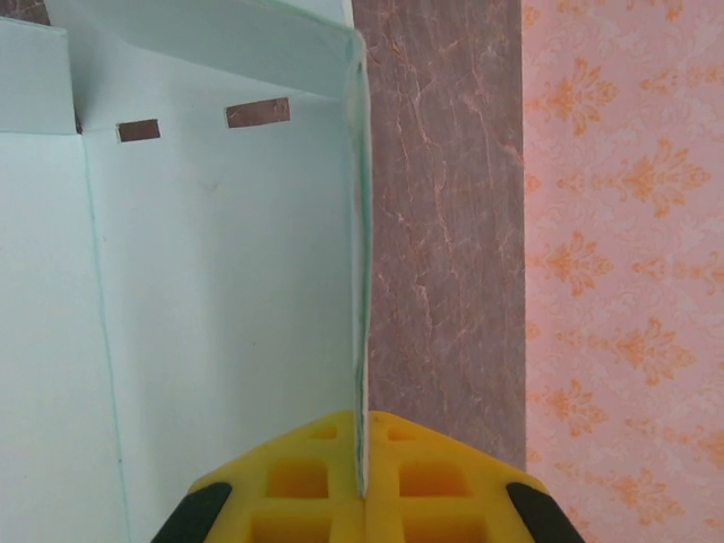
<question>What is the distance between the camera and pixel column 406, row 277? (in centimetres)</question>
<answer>Approx. 27.8cm</answer>
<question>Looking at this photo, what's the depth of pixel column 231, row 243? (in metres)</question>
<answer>Approx. 0.189m</answer>
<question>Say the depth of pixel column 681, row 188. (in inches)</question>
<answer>Approx. 12.9in</answer>
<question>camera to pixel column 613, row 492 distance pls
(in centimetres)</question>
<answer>Approx. 41.4cm</answer>
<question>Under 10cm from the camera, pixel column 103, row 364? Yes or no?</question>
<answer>No</answer>
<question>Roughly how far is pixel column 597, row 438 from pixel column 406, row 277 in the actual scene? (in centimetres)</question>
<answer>Approx. 28.3cm</answer>
